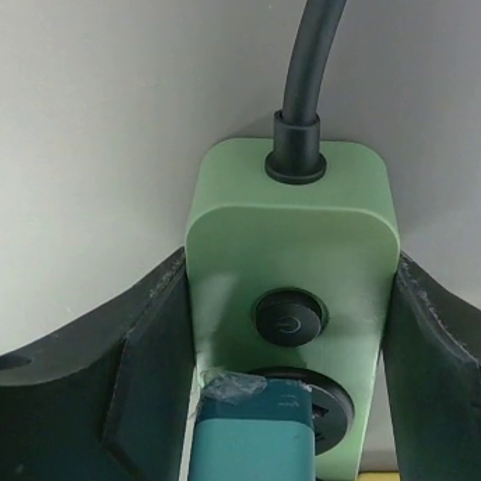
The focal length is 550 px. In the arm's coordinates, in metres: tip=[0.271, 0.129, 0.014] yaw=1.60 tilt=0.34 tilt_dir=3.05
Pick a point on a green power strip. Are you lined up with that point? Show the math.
Green power strip: at (323, 238)
Where the gripper would land: (288, 259)
Offset right in the picture ≈ 0.007 m
Offset up in the picture ≈ 0.028 m
Picture right, in the arm's axes = (cos(yaw), sin(yaw)) = (cos(1.60), sin(1.60)) = (-0.029, 1.000)
Picture up, in the arm's axes = (-sin(yaw), cos(yaw)) = (-1.000, -0.029)
Move = offset right * picture right + offset up * picture up = 0.007 * (-0.029, 1.000) + 0.028 * (-1.000, -0.029) = (-0.028, 0.006) m
New position = tip + move = (0.271, 0.129) + (-0.028, 0.006) = (0.243, 0.135) m
Length of the move = sqrt((-0.028)^2 + 0.006^2) = 0.029 m
Lined up (within 0.02 m)? 0.029 >= 0.02, so no
